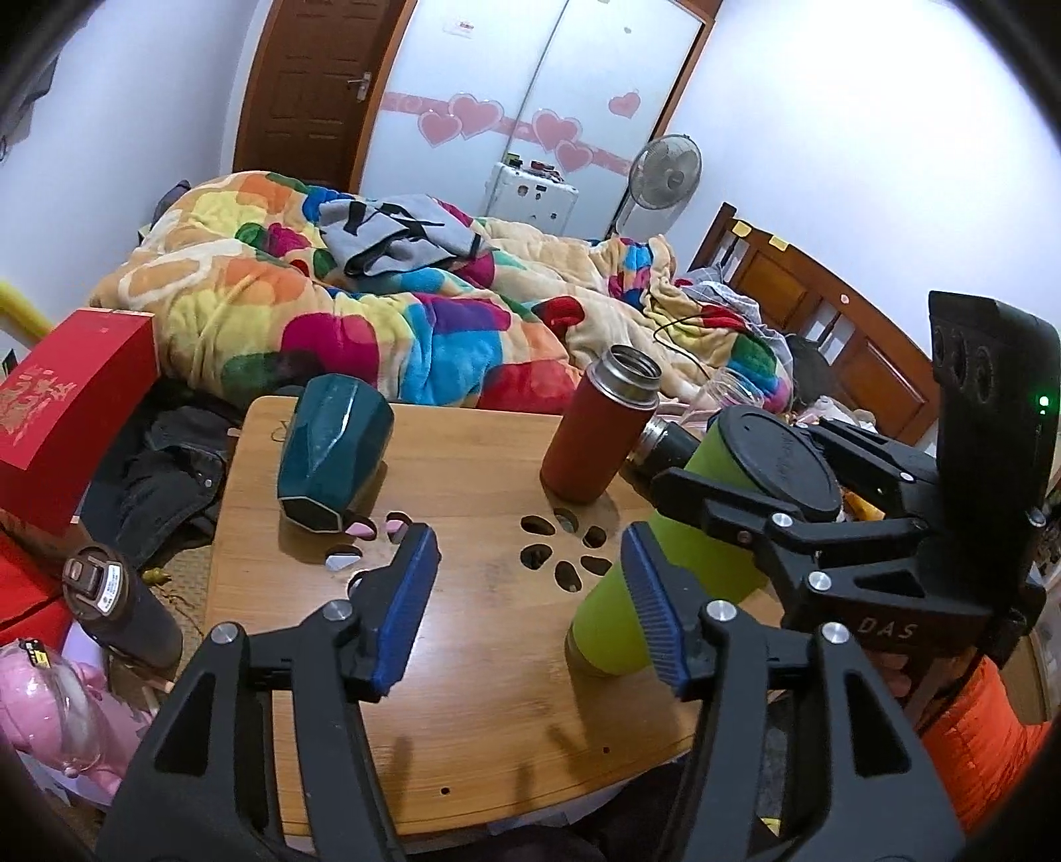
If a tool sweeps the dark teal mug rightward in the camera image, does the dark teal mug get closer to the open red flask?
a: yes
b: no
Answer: a
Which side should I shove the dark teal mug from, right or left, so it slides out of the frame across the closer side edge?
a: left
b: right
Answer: b
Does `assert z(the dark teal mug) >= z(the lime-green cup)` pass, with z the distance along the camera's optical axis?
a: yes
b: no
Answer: a
